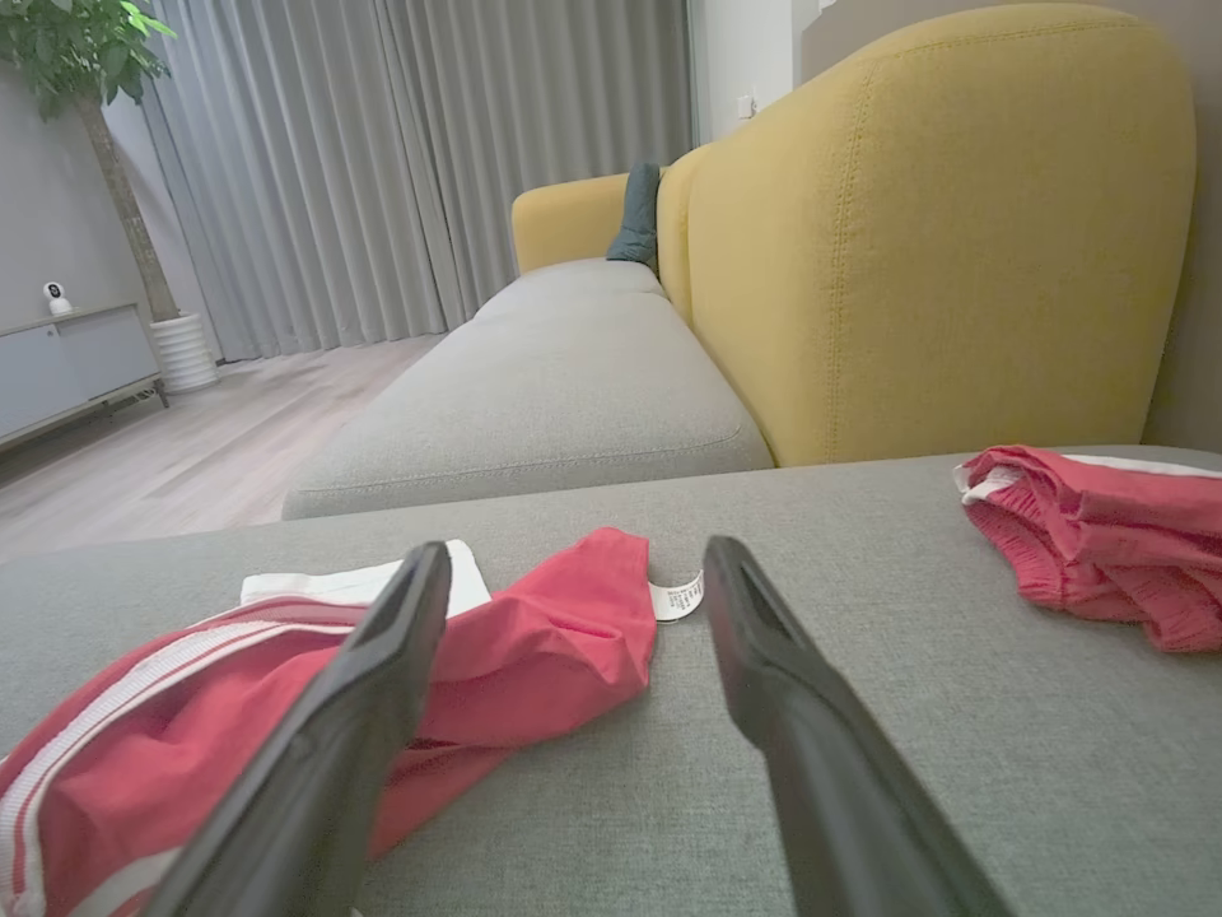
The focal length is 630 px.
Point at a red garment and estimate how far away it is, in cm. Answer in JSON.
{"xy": [1175, 549], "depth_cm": 22.3}
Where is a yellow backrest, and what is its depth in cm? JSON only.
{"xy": [938, 220], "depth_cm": 48.7}
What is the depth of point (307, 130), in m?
3.435
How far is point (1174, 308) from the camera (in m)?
0.517
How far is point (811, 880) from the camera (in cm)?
6.7
